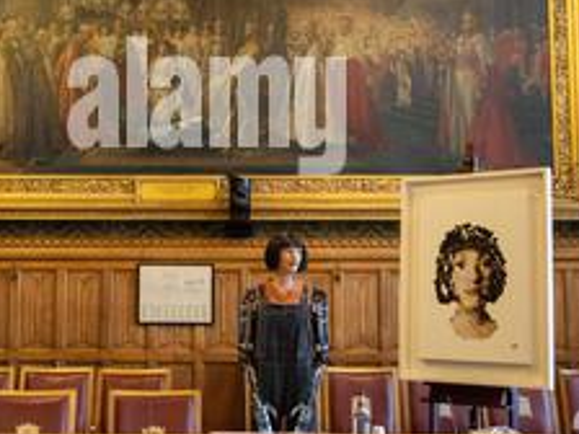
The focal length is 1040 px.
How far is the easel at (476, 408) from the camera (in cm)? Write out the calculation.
Endpoints: (428, 408), (515, 403)
Physical size ~ 38.4 cm
Size in pixels = sqrt((515 - 428)**2 + (408 - 403)**2) = 87 px
Depth = focal length * physical size / size in pixels = 1040 * 38.4 / 87 = 459.0 cm
